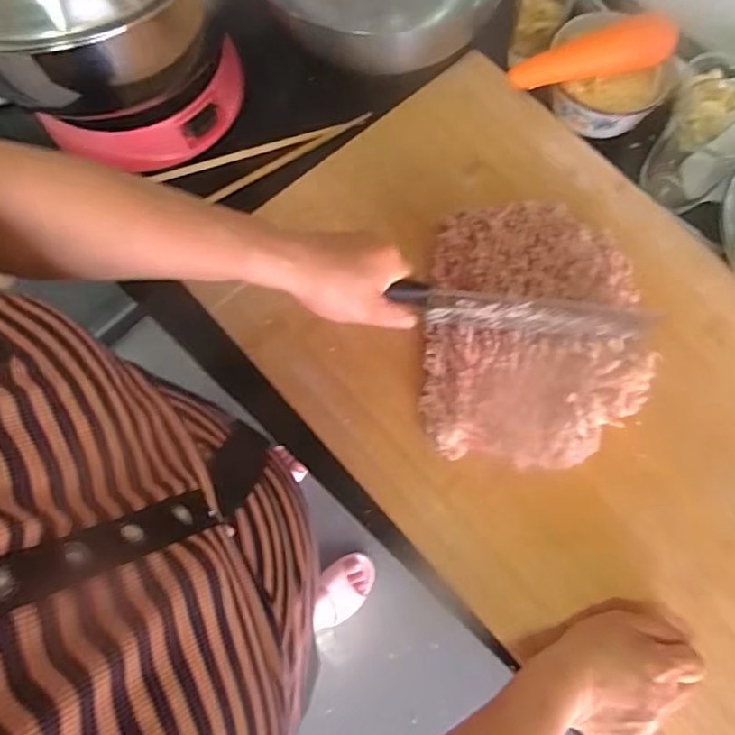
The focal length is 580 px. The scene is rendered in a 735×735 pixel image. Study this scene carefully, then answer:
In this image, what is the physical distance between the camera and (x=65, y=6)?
1.346 ft

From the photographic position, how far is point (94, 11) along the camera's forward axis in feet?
1.355

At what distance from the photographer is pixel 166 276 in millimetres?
383

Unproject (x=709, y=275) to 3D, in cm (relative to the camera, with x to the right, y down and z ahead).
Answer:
(32.9, -8.9, 51.7)

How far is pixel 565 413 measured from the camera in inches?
18.43

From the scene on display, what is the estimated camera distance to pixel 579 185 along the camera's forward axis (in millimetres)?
553

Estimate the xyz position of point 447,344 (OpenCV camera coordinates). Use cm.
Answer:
(7.5, -2.3, 51.0)

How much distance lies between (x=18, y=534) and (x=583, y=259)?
453 mm

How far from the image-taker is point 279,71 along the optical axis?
2.564 feet

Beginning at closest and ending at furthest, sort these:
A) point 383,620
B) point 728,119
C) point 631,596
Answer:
point 631,596 → point 728,119 → point 383,620

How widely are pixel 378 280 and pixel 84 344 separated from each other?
189 mm

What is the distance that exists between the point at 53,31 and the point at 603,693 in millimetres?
601

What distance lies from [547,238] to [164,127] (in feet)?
1.223

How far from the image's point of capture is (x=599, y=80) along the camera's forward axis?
0.532 m

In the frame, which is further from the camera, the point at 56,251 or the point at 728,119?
the point at 728,119

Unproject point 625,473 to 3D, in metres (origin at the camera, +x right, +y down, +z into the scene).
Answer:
(0.225, 0.090, 0.481)

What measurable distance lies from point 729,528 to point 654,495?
0.066m

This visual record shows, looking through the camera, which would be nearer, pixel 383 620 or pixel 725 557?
pixel 725 557

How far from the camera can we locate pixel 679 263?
519 millimetres

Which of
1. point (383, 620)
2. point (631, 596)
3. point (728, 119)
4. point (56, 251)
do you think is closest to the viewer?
point (56, 251)

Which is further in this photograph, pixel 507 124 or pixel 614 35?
pixel 507 124

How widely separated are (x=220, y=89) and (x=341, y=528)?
838 millimetres

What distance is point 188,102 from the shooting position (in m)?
0.540
